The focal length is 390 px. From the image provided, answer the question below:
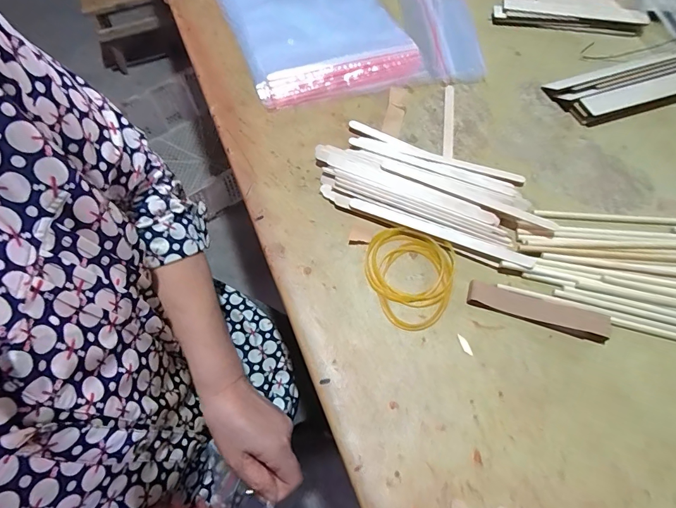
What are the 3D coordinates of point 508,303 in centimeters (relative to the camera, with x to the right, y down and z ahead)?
(13.4, 3.9, 31.4)

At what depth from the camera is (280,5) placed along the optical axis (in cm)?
50.6

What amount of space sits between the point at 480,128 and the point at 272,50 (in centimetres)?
25.1

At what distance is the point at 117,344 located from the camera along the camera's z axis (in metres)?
0.281

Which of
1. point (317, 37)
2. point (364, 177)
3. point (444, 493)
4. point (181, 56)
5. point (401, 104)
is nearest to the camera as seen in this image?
point (444, 493)

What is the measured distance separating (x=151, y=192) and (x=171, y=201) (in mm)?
19

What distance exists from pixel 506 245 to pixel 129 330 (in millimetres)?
306

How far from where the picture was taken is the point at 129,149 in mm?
342

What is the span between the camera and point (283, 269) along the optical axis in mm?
326

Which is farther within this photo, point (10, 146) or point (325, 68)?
point (325, 68)

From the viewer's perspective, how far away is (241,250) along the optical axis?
1.204 m

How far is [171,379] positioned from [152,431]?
5.3cm

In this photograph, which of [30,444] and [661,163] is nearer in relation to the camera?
[30,444]

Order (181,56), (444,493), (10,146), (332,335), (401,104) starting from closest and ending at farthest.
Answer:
1. (10,146)
2. (444,493)
3. (332,335)
4. (401,104)
5. (181,56)

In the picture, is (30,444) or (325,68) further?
(325,68)

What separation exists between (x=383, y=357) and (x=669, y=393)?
202 mm

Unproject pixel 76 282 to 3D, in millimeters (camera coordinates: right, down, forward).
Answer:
(-170, 19, 249)

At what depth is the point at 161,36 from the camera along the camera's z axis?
1.521m

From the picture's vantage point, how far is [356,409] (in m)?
0.273

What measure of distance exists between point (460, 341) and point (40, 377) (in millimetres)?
277

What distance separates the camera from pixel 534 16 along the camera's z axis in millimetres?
498

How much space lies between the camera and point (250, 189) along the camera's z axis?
1.203 ft

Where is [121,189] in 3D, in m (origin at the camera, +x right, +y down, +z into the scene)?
(-0.190, -0.057, 0.337)
